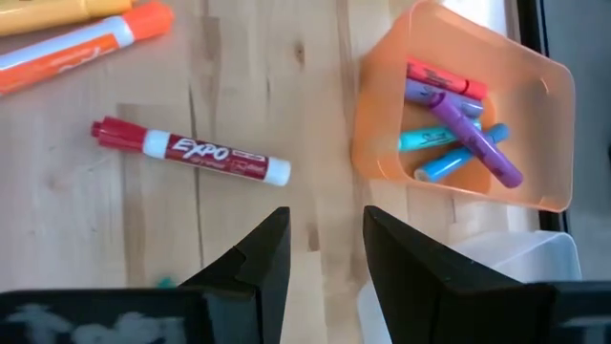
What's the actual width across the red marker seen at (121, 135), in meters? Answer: Roughly 0.015 m
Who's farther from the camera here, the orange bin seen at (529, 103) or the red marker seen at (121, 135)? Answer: The orange bin
